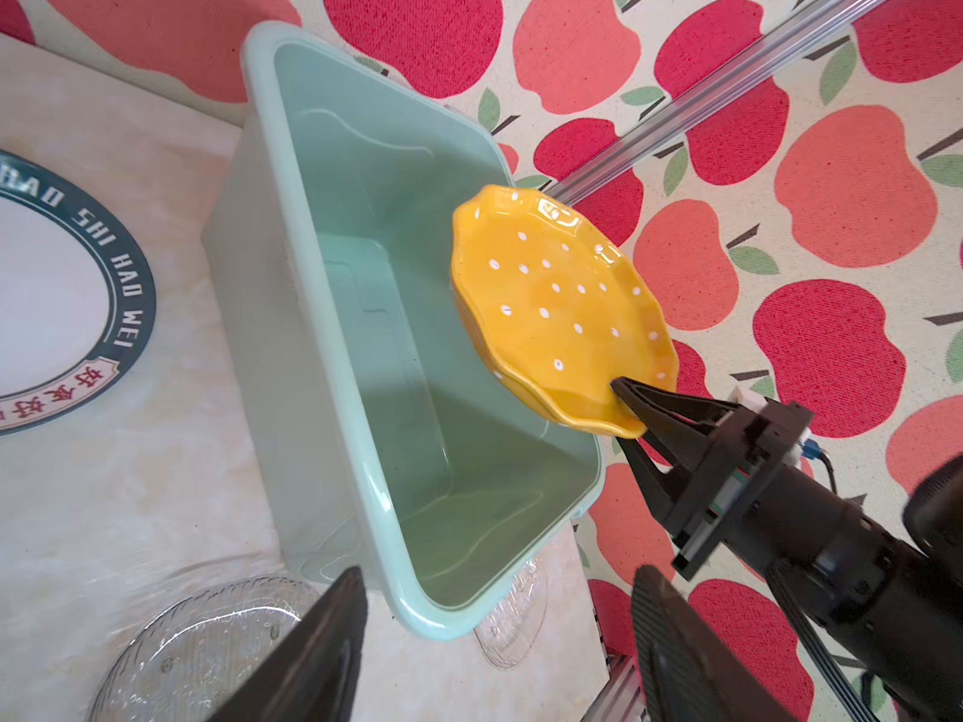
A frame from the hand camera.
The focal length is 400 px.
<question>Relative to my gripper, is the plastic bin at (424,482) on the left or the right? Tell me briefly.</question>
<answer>Confirmed: left.</answer>
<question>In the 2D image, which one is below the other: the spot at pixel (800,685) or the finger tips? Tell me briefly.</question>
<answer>In the 2D image, the spot at pixel (800,685) is below the finger tips.</answer>
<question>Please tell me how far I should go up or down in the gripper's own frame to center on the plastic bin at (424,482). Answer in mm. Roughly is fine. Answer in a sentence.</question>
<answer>Go 241 mm down.</answer>
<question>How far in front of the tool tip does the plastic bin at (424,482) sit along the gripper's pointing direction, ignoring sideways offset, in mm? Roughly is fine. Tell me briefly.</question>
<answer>Estimated 288 mm.</answer>
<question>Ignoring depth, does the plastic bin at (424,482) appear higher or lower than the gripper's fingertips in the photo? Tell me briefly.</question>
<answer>In the photo, the plastic bin at (424,482) appears higher than the gripper's fingertips.</answer>
